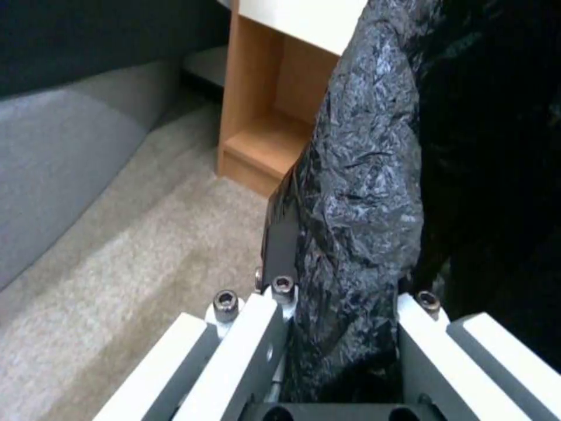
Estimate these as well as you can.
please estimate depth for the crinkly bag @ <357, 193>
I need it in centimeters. 10 cm
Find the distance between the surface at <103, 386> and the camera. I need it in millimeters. 325 mm
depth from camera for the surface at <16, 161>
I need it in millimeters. 345 mm
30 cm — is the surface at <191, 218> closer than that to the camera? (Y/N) N
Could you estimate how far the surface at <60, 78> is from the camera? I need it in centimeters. 37 cm
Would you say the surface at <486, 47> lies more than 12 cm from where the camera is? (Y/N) Y
